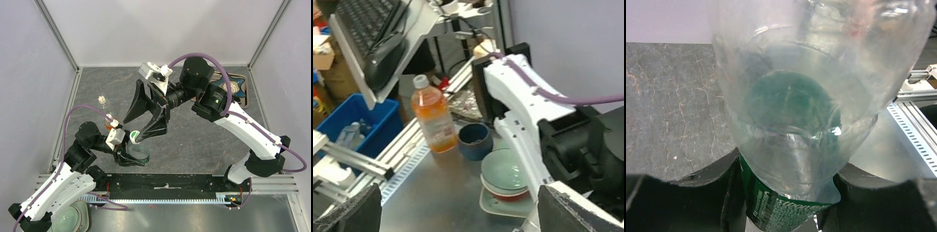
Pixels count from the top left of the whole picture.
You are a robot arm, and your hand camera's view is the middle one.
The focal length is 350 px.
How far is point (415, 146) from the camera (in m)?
0.932
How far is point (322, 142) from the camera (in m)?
0.964
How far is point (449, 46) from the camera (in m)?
2.425
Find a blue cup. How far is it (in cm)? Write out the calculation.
Position in the image: (473, 141)
Opposite edges: (475, 123), (475, 160)
Apparent size = 160 - 123 = 37 px
Actual size: about 9.0 cm
Distance from the camera = focal length * actual size / apparent size = 350 * 9.0 / 37 = 85.1 cm
